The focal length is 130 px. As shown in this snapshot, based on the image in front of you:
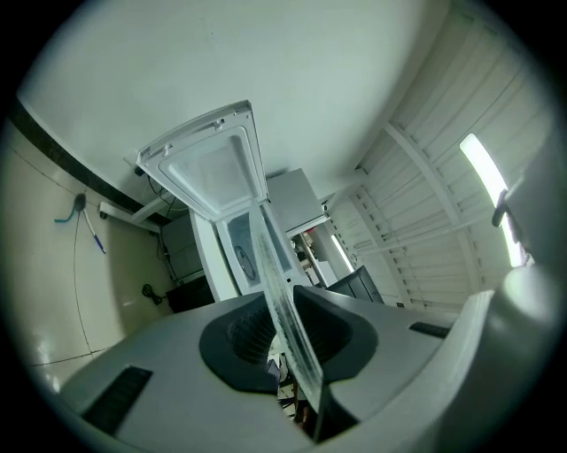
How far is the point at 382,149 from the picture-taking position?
158.6cm

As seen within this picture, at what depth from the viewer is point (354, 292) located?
1.12m

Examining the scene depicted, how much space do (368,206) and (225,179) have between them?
110.06 inches

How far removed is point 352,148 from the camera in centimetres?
146.8

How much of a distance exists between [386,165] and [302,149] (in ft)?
4.94

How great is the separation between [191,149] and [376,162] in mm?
2483

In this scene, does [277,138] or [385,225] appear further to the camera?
[385,225]

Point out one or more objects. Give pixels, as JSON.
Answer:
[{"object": "plate", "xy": [276, 275]}]

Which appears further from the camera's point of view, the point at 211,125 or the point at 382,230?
the point at 382,230

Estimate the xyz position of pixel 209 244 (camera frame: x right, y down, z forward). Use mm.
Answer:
(-259, 67, 423)

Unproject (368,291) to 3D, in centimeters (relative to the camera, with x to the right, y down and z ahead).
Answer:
(83.2, 65.7, 111.4)

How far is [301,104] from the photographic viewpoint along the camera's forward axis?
719mm

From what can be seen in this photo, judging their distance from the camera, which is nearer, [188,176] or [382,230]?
[188,176]

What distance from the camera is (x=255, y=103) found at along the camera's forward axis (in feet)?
1.98

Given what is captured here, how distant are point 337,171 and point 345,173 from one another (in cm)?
29.8

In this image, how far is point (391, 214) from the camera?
196.7 centimetres

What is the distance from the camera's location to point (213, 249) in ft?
1.45

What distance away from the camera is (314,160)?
1392 millimetres
